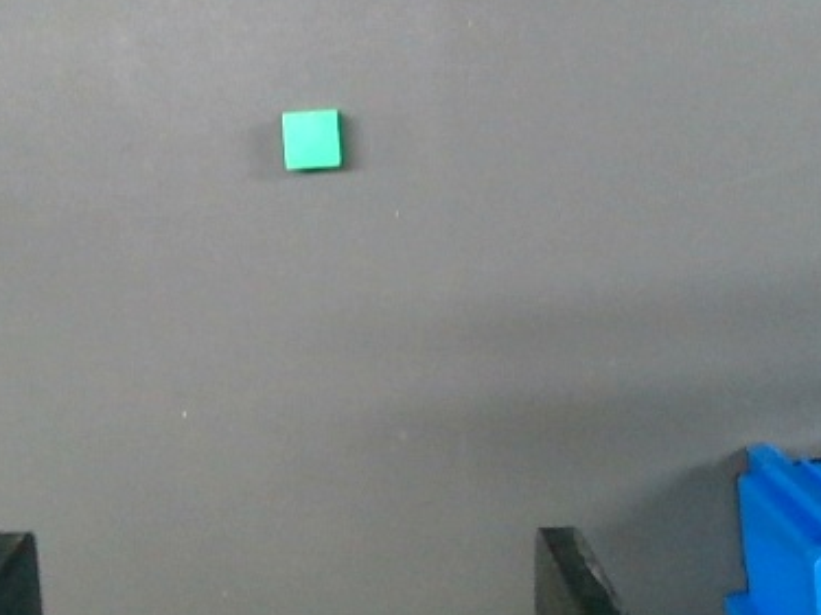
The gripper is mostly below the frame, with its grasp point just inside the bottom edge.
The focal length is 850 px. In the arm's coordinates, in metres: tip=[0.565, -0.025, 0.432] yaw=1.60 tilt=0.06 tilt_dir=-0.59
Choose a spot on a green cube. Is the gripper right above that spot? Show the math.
Green cube: pixel (309, 130)
Spot straight below the gripper: (352, 267)
Gap right in the picture ≈ -0.026 m
Gap up in the picture ≈ 0.096 m
Picture right, in the arm's axes = (cos(yaw), sin(yaw)) = (cos(1.60), sin(1.60)) = (-0.029, 1.000)
Picture up, in the arm's axes = (-sin(yaw), cos(yaw)) = (-1.000, -0.029)
Move = gap right * picture right + gap up * picture up = -0.026 * (-0.029, 1.000) + 0.096 * (-1.000, -0.029) = (-0.095, -0.029) m
Target = tip + move = (0.565, -0.025) + (-0.095, -0.029) = (0.470, -0.054) m
Length of the move = sqrt((-0.095)^2 + (-0.029)^2) = 0.099 m
Lined up (within 0.02 m)? 0.099 >= 0.02, so no
